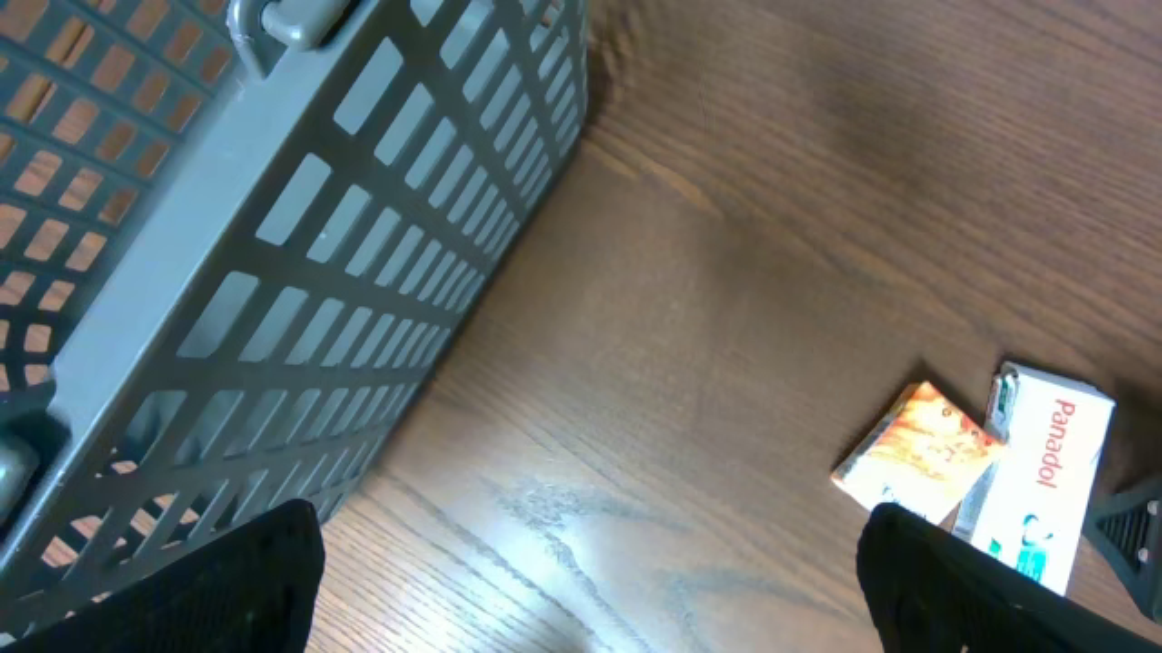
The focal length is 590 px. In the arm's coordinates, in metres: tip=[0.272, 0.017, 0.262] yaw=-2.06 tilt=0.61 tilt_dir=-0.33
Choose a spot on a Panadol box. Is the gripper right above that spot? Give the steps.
Panadol box: pixel (1023, 508)
Where the gripper would land: (629, 448)
Gap right in the image ~ 0.221 m
Gap up in the image ~ -0.030 m
Image right, in the arm's axes = (cos(yaw), sin(yaw)) = (cos(-2.06), sin(-2.06)) = (-0.470, -0.883)
Image up, in the arm's axes = (-sin(yaw), cos(yaw)) = (0.883, -0.470)
Move = gap right * image right + gap up * image up = 0.221 * (-0.470, -0.883) + (-0.030) * (0.883, -0.470) = (-0.130, -0.181) m
Goal = tip + move = (0.272, 0.017) + (-0.130, -0.181) = (0.142, -0.164) m
Distance to move = sqrt((-0.130)**2 + (-0.181)**2) = 0.223 m
Lined up (within 0.02 m)? 0.223 >= 0.02, so no
